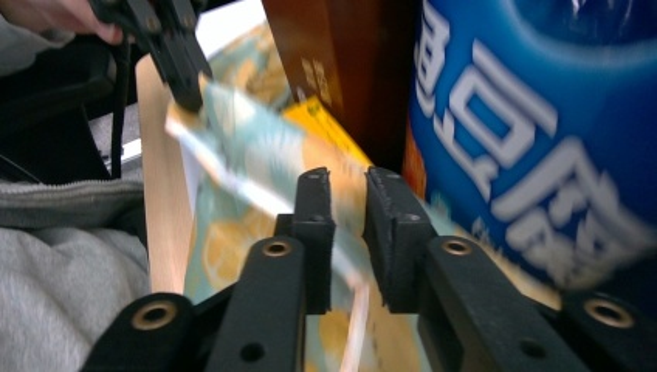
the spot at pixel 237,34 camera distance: 418 millimeters.
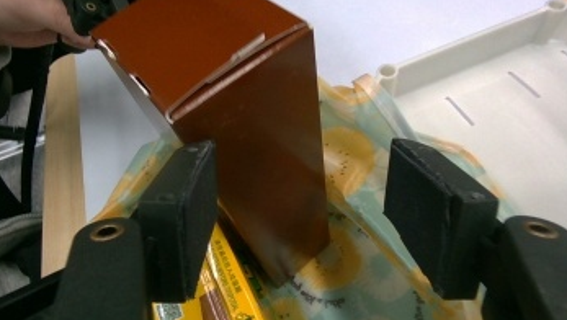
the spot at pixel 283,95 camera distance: 114 millimeters.
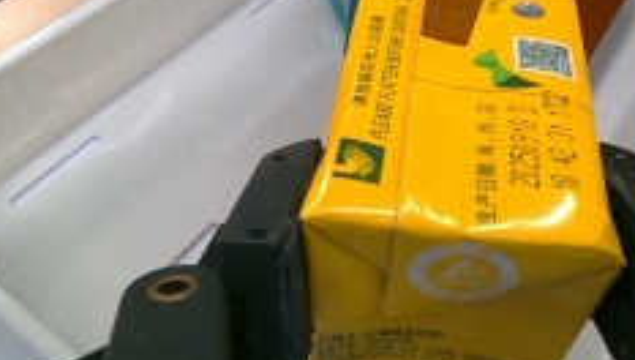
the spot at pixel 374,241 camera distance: 72 millimeters.
